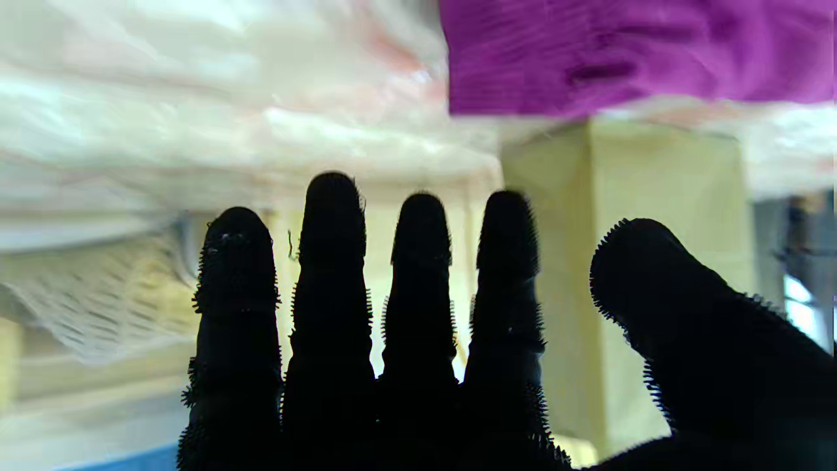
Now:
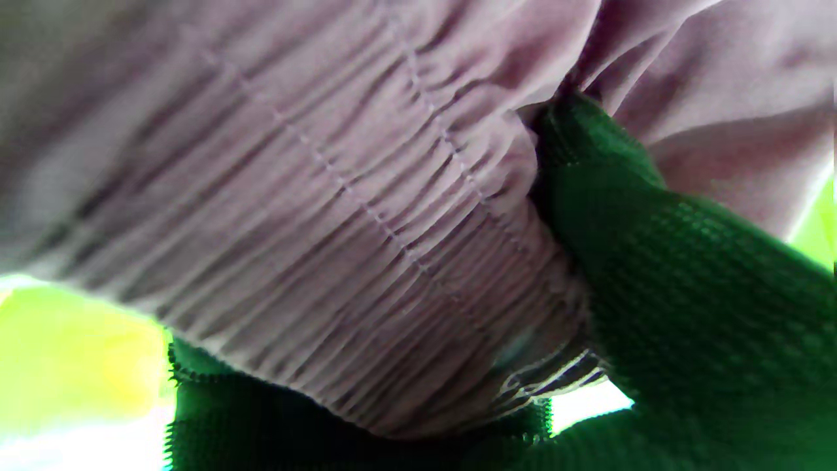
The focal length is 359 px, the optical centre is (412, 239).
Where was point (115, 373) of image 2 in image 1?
out of view
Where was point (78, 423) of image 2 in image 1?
out of view
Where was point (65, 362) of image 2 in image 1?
out of view
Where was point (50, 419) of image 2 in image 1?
out of view
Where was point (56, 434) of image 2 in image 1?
out of view
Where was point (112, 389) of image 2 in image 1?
out of view
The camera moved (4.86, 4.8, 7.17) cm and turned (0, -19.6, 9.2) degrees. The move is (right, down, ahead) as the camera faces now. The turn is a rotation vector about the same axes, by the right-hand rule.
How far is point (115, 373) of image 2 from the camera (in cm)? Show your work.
Match in image 1: out of view, so can't triangulate
Depth ≈ 42.0 cm
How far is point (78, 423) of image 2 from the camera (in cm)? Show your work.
Match in image 1: out of view, so can't triangulate
Depth ≈ 38.1 cm
